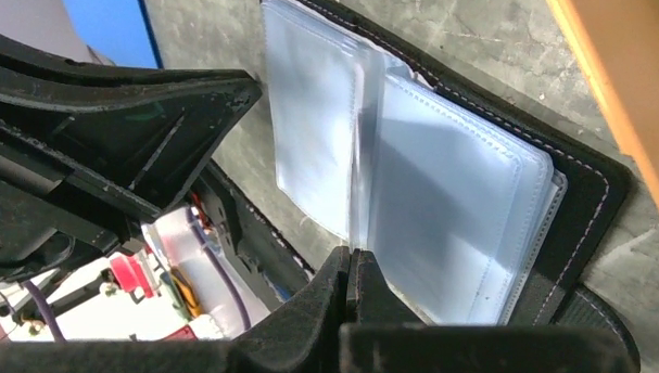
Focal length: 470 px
Operator: How far away does the point at 395,241 sit from the point where this was shot?
Options: 31.5cm | 18.3cm
Robot: 18.3cm
Operator: How far away does the point at 300,165 sit from the point where this was shot?
Options: 22.3cm | 100.5cm | 47.4cm
Robot: 22.3cm
Operator: How far away does the point at 189,155 sit from the point where this was shot?
Options: 24.5cm | 12.4cm
Robot: 24.5cm
Operator: How far away does the point at 532,140 sit from the point where this was shot?
Options: 48.0cm | 11.4cm | 18.4cm | 29.7cm
Robot: 11.4cm
Operator: How far away does the point at 489,42 sit from the point where this was shot?
Options: 12.2cm | 5.7cm | 26.0cm
Robot: 12.2cm
